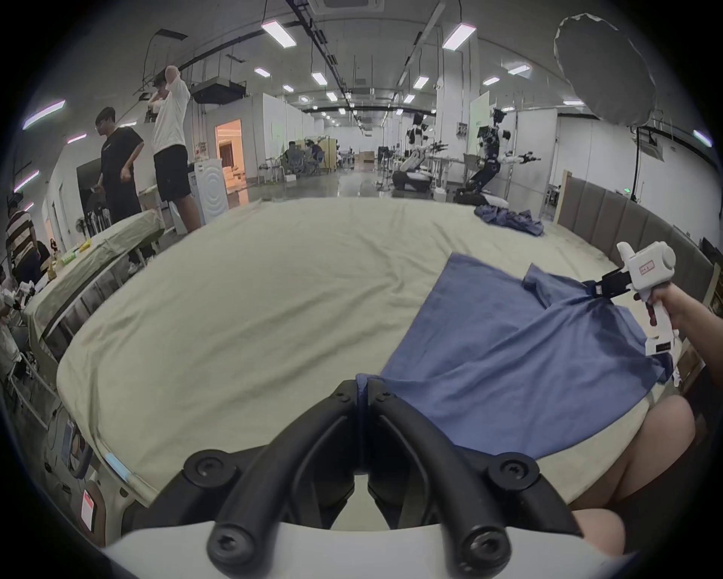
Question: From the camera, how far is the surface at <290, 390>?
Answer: Depth: 207 mm.

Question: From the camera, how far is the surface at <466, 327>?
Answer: Depth: 246 mm.

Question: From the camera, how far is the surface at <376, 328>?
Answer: Depth: 283 mm.

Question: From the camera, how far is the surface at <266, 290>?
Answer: Depth: 354 mm.

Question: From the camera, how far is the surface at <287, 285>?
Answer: Depth: 365 mm.

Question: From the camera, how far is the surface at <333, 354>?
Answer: Depth: 247 mm.

